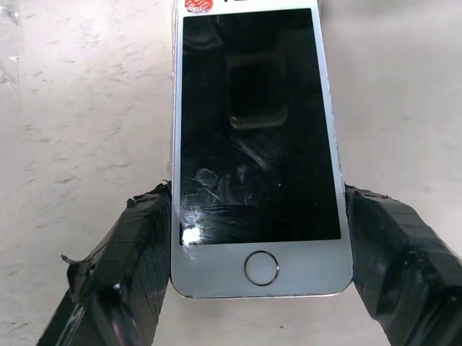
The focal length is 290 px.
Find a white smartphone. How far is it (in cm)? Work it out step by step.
Pixel: (260, 223)
Endpoints: (172, 149), (336, 149)
Apparent size = 336 - 172 = 164 px
Physical size ≈ 5.4 cm
Depth = focal length * physical size / apparent size = 290 * 5.4 / 164 = 9.5 cm
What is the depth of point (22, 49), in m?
0.122
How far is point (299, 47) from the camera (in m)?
0.103
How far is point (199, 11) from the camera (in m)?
0.109
